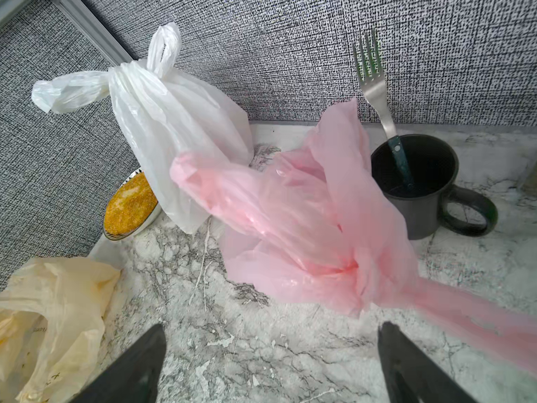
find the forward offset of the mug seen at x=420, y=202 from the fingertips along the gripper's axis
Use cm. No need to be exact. 15
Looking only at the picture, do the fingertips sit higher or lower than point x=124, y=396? higher
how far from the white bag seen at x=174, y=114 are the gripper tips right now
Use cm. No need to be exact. 38
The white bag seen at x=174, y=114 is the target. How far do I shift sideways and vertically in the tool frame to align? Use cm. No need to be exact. 16 left, 4 up
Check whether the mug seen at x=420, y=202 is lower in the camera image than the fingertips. no
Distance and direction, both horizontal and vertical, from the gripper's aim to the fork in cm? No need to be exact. 10 right, 9 up
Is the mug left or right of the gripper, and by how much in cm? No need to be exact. 14 right
